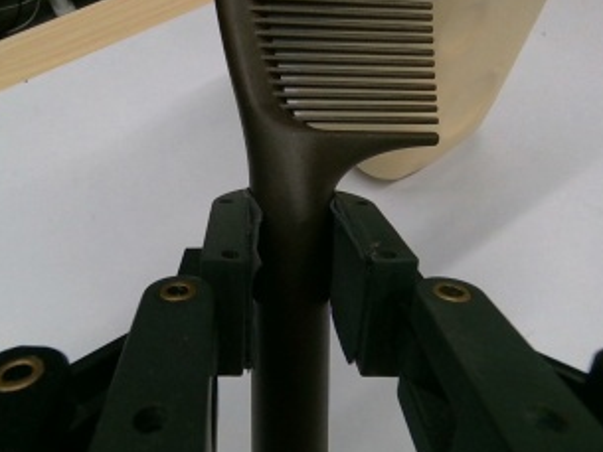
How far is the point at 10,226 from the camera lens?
0.684ft

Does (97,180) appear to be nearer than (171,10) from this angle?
Yes

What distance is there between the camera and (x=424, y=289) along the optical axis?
0.076 m

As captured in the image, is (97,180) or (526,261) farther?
(97,180)

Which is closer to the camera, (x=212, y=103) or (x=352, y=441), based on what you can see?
(x=352, y=441)

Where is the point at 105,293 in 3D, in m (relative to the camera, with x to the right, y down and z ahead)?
(-0.090, 0.031, 0.188)

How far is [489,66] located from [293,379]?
153 millimetres

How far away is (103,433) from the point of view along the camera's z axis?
45 mm

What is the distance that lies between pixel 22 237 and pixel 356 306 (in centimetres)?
19.5

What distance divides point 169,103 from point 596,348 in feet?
0.810

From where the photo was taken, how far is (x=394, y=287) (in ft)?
0.262

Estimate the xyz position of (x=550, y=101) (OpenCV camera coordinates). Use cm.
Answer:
(14.1, -7.1, 25.7)

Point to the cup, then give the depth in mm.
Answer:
(485, 89), 198 mm

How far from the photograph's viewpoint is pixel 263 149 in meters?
0.101

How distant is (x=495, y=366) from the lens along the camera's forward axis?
59 millimetres

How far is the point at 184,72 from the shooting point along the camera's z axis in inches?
10.76

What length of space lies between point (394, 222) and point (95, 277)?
0.144 metres

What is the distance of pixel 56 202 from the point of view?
8.52 inches
